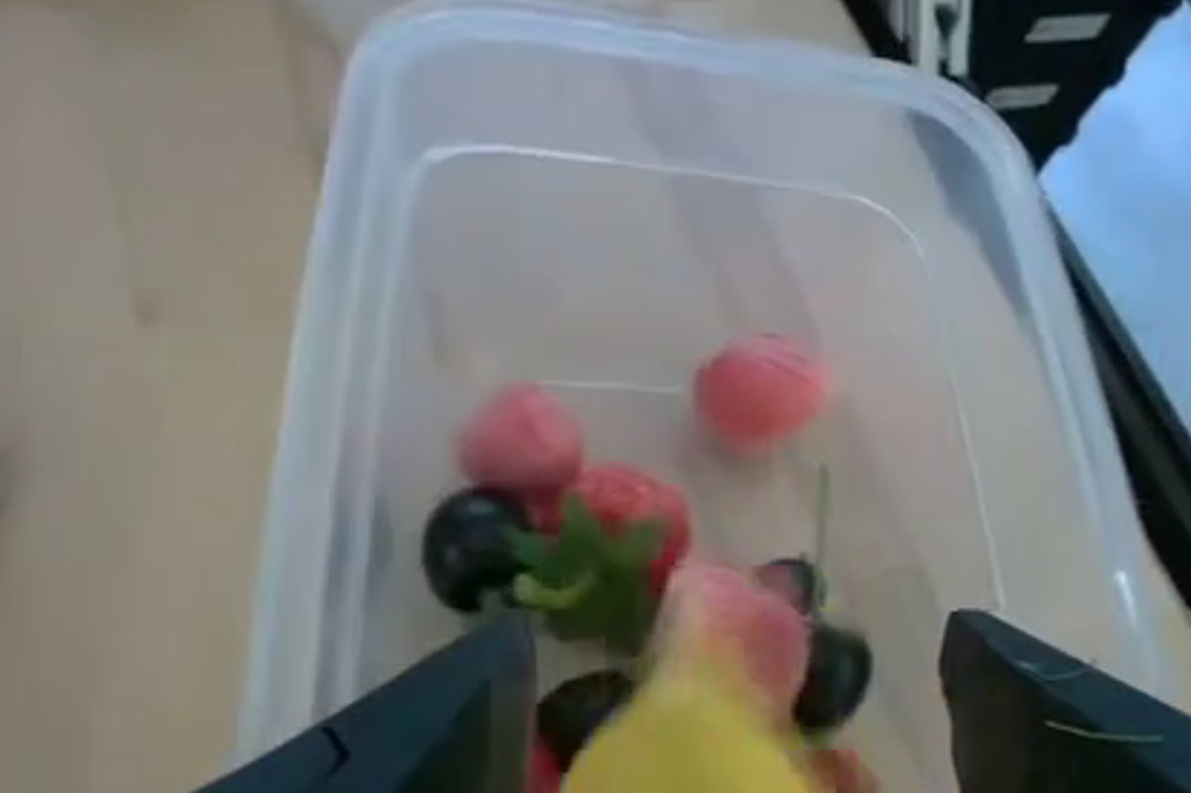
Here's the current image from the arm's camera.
**Now find how far the strawberry near (520, 436) is from the white label near (1059, 27). In m, please. Round it. Leave out the unit.**
0.42

**Quick one: depth of the white label near (1059, 27) in m? Round it. Leave out the unit.**
0.46

**Range to the strawberry near (520, 436) in m? Round it. Leave out the unit.**
0.20

